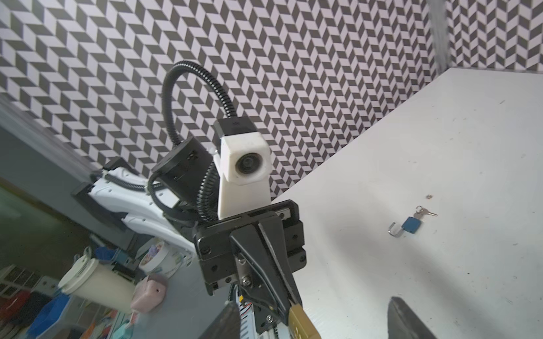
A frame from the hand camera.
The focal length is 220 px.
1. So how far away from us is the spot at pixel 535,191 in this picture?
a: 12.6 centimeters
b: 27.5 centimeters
b
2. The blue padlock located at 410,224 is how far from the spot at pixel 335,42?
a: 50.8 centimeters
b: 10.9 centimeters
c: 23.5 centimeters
a
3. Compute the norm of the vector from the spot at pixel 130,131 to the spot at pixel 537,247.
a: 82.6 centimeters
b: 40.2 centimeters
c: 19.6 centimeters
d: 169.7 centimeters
a
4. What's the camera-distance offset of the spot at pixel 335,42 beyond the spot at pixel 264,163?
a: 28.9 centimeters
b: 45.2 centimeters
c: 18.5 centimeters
b
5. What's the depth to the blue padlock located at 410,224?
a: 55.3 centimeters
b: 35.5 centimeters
b
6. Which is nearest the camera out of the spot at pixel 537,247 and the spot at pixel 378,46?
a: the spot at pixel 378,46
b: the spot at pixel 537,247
b
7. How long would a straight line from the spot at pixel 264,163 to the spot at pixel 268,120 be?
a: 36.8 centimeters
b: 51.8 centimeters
b
